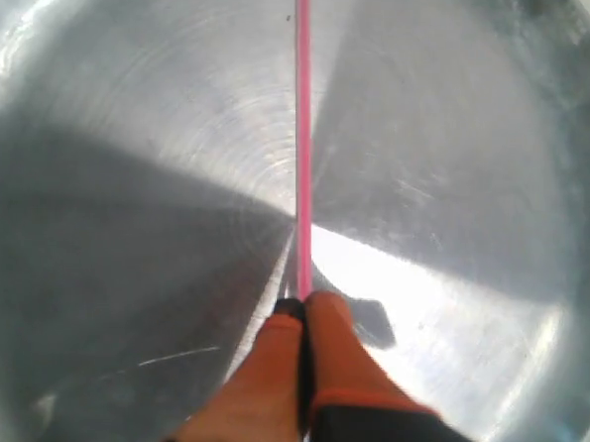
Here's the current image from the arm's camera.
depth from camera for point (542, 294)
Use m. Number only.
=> 0.194
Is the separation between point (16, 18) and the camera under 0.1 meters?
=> nope
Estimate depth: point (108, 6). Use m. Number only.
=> 0.170
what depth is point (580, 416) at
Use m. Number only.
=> 0.191
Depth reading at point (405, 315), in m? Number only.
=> 0.186
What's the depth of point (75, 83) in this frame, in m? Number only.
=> 0.170
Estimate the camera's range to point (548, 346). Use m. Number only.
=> 0.194
